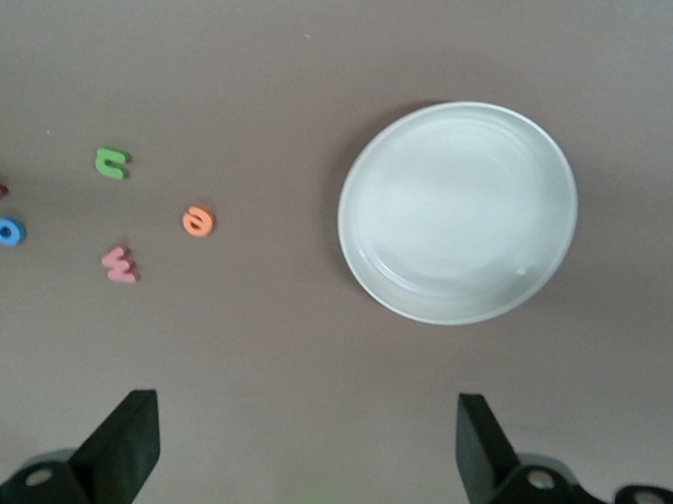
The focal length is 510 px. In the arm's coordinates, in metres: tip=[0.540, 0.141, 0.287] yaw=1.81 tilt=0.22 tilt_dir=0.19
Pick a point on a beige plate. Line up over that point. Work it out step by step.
Beige plate: pixel (459, 211)
Where the gripper would land: (333, 177)
Offset right in the picture ≈ 0.110 m
Offset up in the picture ≈ -0.031 m
Picture right, in the arm's axes = (cos(yaw), sin(yaw)) = (cos(1.81), sin(1.81)) = (-0.237, 0.972)
Picture up, in the arm's axes = (-sin(yaw), cos(yaw)) = (-0.972, -0.237)
Move = offset right * picture right + offset up * picture up = 0.110 * (-0.237, 0.972) + (-0.031) * (-0.972, -0.237) = (0.004, 0.114) m
Target = tip + move = (0.540, 0.141) + (0.004, 0.114) = (0.544, 0.255) m
Length of the move = sqrt(0.004^2 + 0.114^2) = 0.114 m
Lined up before the move (within 0.02 m)? 0.114 >= 0.02, so no
